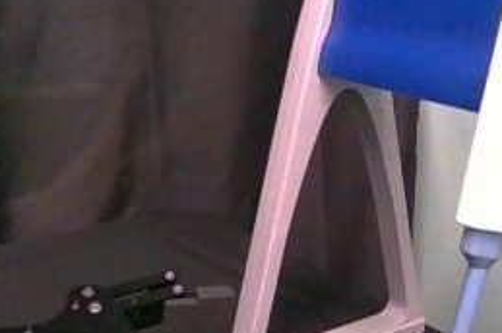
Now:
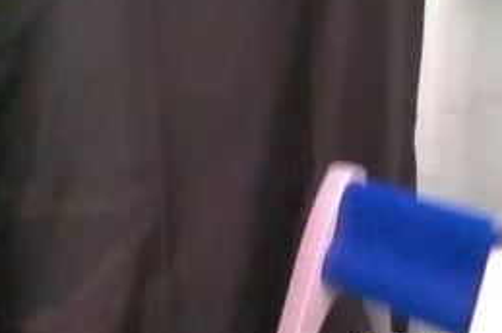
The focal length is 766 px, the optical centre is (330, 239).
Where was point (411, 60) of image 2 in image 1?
out of view
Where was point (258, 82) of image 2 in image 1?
out of view
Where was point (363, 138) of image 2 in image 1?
out of view
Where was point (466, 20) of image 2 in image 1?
out of view
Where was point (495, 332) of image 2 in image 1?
out of view
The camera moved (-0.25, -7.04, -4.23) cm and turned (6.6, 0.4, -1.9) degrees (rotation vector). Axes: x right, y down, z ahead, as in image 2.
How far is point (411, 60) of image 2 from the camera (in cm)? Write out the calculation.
Same point in image 1: out of view, so can't triangulate
Depth ≈ 86.9 cm
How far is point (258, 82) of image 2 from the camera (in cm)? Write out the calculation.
Same point in image 1: out of view, so can't triangulate
Depth ≈ 81.7 cm
